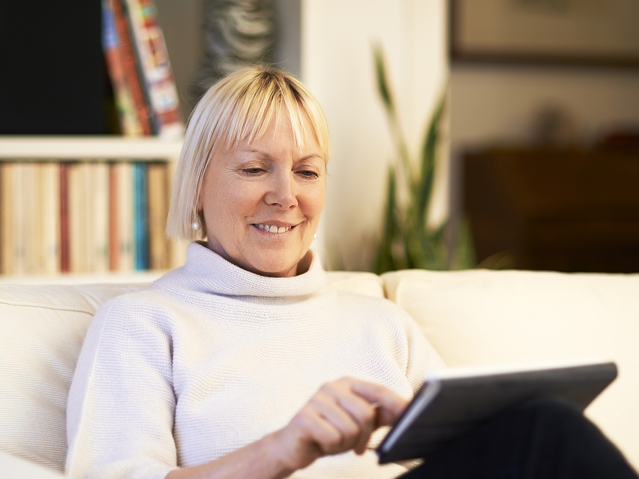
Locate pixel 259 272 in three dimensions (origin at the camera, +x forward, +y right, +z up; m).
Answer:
(1.35, -0.09, -0.05)

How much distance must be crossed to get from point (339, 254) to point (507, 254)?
5.13 feet

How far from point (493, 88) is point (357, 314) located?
11.6 ft

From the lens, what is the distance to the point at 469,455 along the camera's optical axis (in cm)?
93

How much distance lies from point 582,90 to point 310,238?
149 inches

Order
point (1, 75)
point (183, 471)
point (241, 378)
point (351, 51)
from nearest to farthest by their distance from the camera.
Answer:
point (183, 471)
point (241, 378)
point (1, 75)
point (351, 51)

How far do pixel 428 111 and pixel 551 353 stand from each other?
1433 millimetres

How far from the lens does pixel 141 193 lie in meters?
2.39

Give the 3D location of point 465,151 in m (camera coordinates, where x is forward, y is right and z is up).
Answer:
(4.51, 0.72, 0.44)

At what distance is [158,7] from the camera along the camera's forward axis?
2800 millimetres

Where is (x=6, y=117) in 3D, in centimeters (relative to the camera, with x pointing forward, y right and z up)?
(226, -77, 30)

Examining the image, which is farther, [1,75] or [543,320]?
[1,75]

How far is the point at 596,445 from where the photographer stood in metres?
0.91

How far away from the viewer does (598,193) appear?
4209 mm

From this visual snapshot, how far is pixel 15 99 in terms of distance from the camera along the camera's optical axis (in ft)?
7.41

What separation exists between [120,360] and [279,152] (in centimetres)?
38

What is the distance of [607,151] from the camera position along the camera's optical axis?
172 inches

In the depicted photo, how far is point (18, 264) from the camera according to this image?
7.49 ft

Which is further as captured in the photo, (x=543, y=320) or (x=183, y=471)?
(x=543, y=320)

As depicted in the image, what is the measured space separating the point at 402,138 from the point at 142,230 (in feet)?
2.73

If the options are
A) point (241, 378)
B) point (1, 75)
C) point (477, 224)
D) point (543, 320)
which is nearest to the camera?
point (241, 378)

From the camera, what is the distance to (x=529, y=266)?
4.02 metres

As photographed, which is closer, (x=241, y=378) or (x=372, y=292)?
(x=241, y=378)
